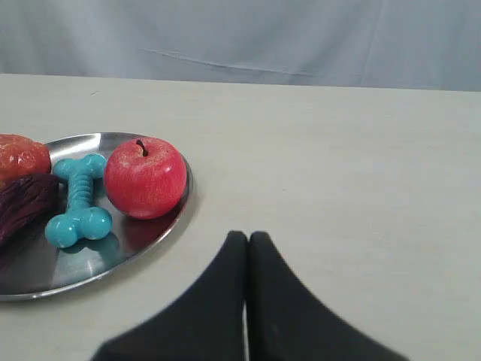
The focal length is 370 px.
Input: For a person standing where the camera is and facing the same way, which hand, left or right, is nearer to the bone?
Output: left
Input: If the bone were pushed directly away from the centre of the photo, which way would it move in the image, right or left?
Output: left
